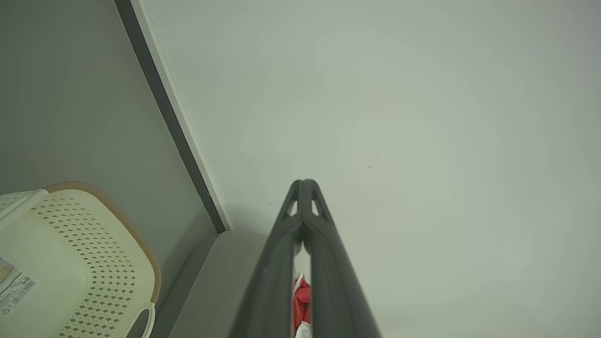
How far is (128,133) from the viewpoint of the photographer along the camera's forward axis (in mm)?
538

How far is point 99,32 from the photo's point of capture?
1.502ft

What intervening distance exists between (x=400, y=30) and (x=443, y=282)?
2.969 ft

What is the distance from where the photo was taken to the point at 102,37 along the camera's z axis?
467 mm

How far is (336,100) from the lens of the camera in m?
0.579

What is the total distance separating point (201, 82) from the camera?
1.836 feet

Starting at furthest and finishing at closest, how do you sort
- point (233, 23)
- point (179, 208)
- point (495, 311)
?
point (495, 311), point (179, 208), point (233, 23)

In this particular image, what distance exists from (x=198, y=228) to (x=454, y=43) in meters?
0.914

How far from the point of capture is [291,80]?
0.553 metres

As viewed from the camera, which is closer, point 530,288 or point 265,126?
point 265,126

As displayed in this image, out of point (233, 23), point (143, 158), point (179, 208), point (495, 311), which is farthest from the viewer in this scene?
point (495, 311)

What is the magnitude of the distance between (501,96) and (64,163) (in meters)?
0.951

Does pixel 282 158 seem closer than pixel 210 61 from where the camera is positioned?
No

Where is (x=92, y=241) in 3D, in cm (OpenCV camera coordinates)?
(-35.7, 10.7, 37.0)

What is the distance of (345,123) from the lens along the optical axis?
24.11 inches

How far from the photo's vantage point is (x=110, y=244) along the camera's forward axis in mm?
378

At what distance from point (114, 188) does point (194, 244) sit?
0.351 metres

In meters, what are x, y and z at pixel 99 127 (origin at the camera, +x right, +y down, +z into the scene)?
(-0.432, -0.111, 0.465)

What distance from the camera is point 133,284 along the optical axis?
0.431 meters

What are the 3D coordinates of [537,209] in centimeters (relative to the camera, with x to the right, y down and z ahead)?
(70.1, 8.8, 64.1)

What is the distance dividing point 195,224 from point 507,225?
40.68 inches

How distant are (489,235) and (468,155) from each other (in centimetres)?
31.7

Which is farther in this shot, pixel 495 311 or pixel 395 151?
pixel 495 311
